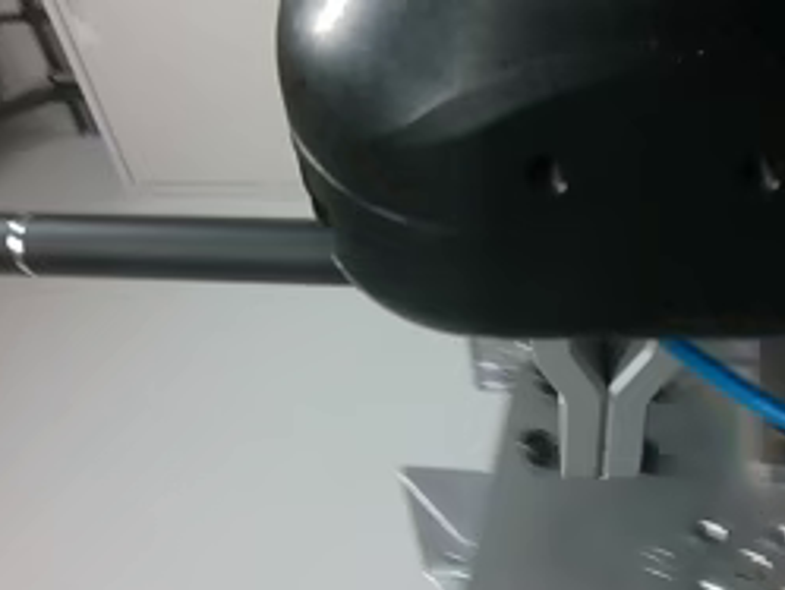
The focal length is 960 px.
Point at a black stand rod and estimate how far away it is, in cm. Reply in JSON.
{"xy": [29, 244], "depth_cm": 44.5}
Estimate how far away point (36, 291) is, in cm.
155.6
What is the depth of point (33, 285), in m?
1.568
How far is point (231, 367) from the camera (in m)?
1.365
